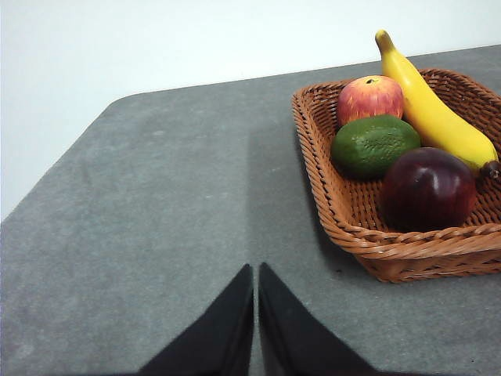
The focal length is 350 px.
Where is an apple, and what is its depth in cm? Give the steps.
Location: (371, 98)
Endpoints: (338, 102), (402, 95)
Size in pixels = √((402 - 338)² + (102 - 95)²) = 64 px
Real size ≈ 6.4 cm
Distance from the camera = focal length × real size / size in pixels = 350 × 6.4 / 64 = 35.0 cm
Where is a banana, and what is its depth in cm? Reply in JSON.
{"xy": [434, 110], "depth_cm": 35.3}
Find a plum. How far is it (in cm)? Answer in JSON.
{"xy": [429, 188], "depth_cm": 24.0}
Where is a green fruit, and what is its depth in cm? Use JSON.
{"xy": [374, 145], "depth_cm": 31.3}
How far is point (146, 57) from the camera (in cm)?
67.1
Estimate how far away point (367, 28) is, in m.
0.66
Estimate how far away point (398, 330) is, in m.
0.22
